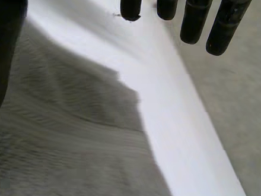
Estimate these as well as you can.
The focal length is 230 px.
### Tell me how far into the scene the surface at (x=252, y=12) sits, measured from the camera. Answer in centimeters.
I'd estimate 65.3 cm.

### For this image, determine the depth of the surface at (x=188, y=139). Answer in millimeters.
It's roughly 466 mm from the lens.

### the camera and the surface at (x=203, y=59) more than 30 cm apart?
yes

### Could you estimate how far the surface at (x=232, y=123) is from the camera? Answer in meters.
About 0.628 m.

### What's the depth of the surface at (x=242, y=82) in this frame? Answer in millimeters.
It's about 634 mm away.

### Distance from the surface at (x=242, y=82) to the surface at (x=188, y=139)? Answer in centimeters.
Roughly 27.7 cm in a straight line.

